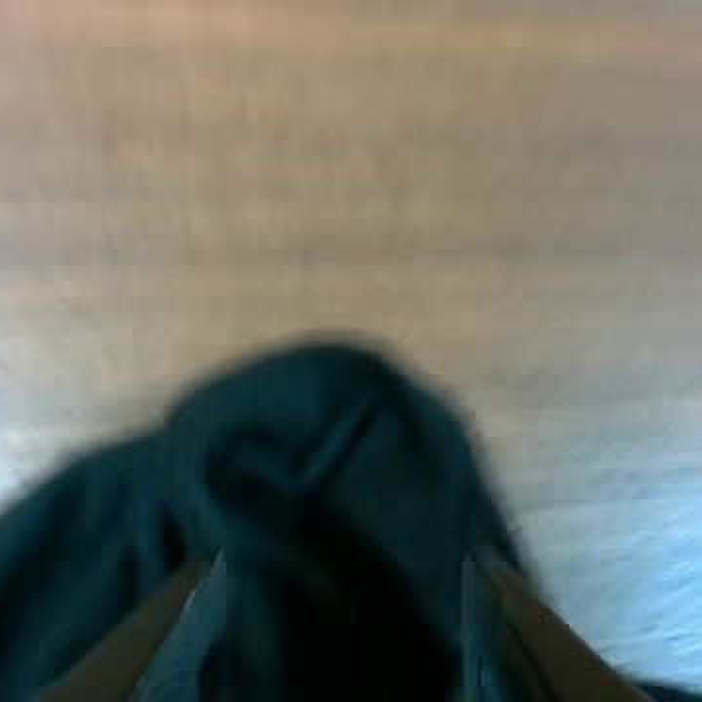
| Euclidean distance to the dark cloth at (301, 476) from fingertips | 54 millimeters |
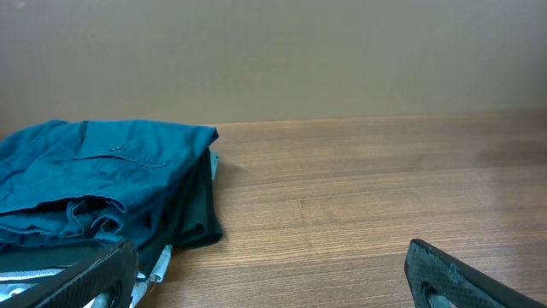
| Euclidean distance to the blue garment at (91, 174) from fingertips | 269 millimeters |
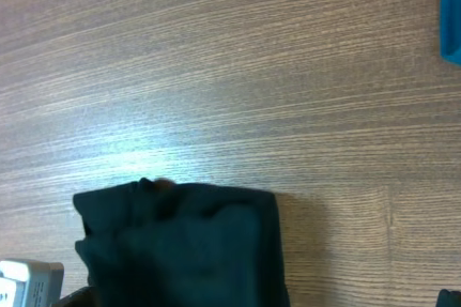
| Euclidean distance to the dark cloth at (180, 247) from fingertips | 197 millimeters |
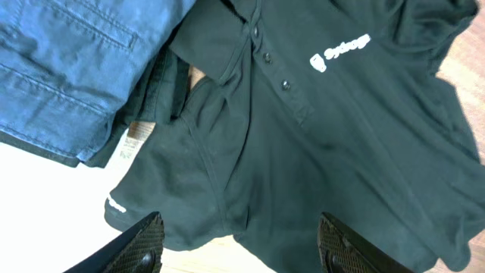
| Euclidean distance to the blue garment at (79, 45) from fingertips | 175 millimeters |
